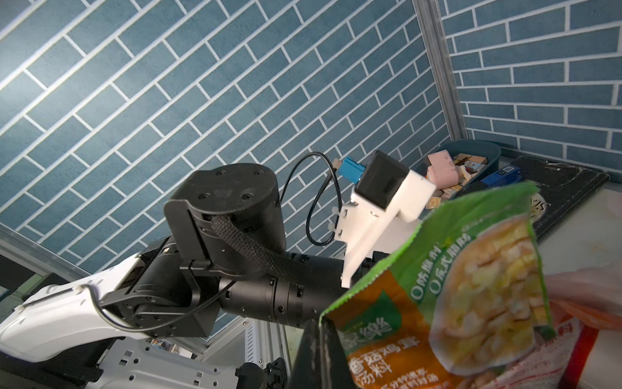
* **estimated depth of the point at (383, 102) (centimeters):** 59.4
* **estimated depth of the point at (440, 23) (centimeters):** 53.2
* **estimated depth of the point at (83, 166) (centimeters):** 47.0
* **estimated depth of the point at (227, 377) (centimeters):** 35.3
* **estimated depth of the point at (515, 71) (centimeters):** 45.4
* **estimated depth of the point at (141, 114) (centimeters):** 46.4
